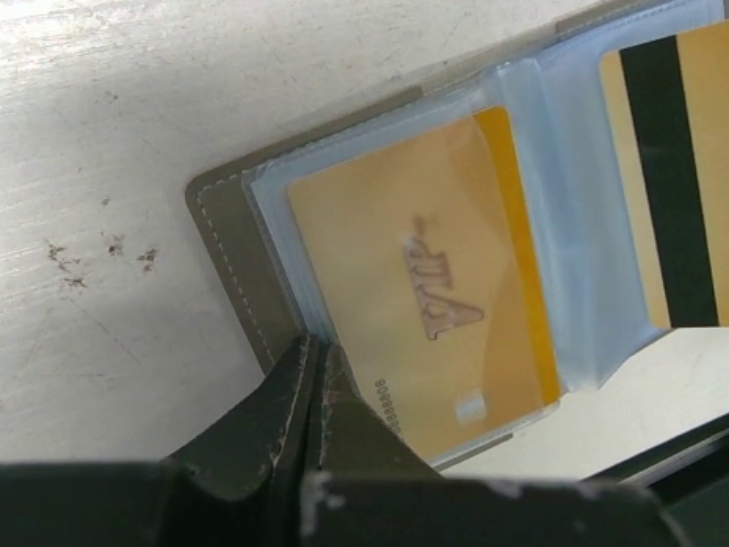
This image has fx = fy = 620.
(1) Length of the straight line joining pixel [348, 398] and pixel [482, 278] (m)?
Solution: About 0.065 m.
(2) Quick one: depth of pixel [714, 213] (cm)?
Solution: About 16.5 cm.
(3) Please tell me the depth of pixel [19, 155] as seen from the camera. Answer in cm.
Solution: About 11.9 cm.
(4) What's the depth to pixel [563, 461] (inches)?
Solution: About 8.0 in.
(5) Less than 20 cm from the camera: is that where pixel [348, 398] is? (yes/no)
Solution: Yes.
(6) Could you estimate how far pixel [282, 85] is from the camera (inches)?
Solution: About 5.3 in.
